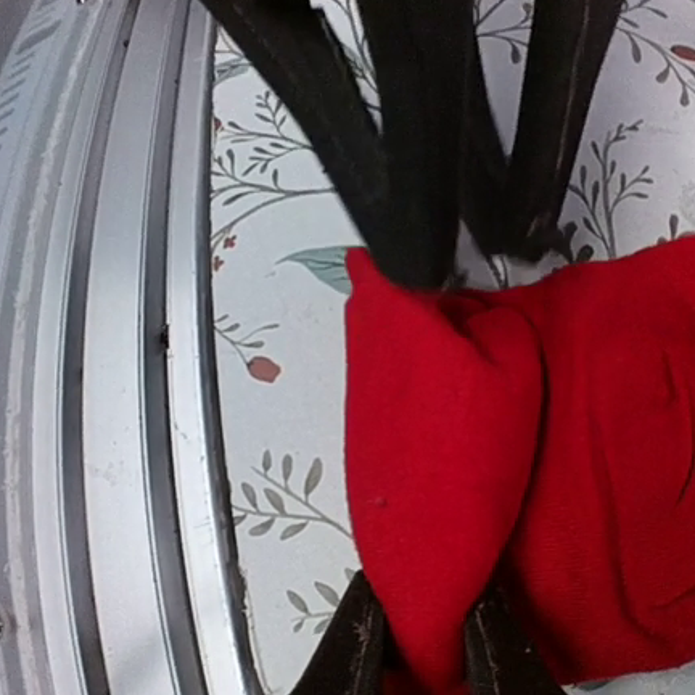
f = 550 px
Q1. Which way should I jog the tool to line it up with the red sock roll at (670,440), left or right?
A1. right

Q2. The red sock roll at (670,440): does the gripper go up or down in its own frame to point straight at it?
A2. up

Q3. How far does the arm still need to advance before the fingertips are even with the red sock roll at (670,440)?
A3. 1.4 cm

